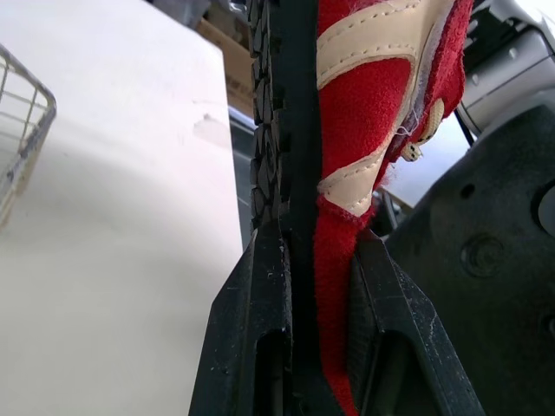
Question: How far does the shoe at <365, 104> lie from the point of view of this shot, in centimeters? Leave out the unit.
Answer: 7.2

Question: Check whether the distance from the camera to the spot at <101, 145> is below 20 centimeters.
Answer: no

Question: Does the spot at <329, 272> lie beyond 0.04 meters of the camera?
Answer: yes

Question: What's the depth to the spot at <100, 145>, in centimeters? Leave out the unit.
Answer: 31.5

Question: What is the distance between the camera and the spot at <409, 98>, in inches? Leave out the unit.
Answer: 3.0

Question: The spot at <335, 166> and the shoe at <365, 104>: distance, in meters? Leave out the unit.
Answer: 0.014

